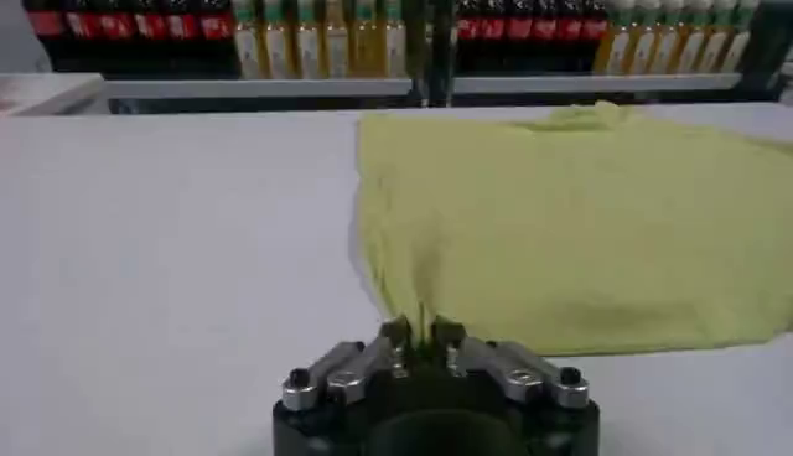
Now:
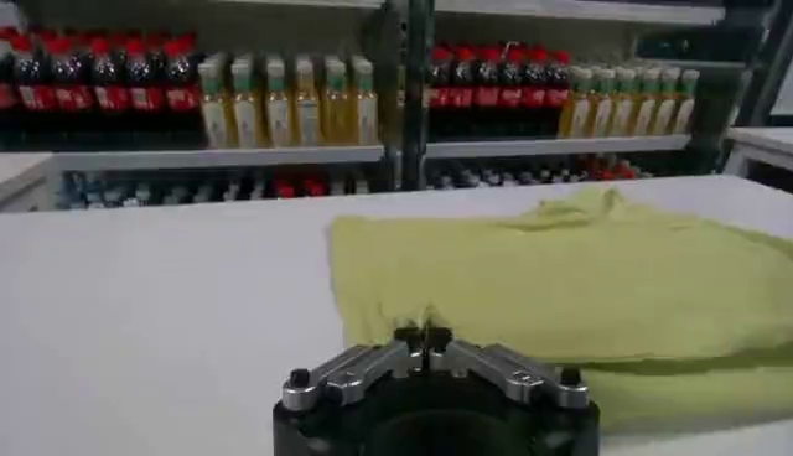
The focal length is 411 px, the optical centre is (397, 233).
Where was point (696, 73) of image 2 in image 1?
[755, 2]
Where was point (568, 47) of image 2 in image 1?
out of view
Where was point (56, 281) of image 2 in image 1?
[112, 165]
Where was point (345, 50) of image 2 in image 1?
out of view
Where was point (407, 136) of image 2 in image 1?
[434, 72]
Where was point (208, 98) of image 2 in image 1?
[240, 27]
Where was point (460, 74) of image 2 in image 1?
[492, 4]
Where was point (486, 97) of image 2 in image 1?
[518, 28]
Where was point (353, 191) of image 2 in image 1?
hidden
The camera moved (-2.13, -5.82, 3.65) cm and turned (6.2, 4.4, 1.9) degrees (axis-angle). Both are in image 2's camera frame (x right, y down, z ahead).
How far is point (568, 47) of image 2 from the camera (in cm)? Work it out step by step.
Same point in image 1: out of view, so can't triangulate
Depth ≈ 143.4 cm
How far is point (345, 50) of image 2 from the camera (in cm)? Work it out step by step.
Same point in image 1: out of view, so can't triangulate
Depth ≈ 125.3 cm
